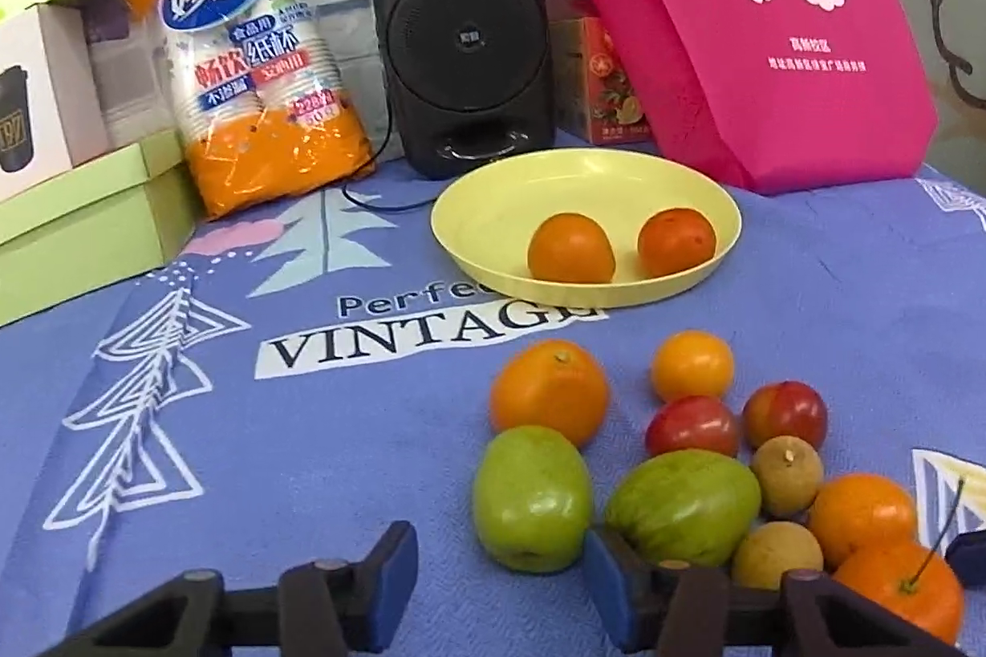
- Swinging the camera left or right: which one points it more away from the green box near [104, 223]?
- Right
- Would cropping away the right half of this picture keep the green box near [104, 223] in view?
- Yes
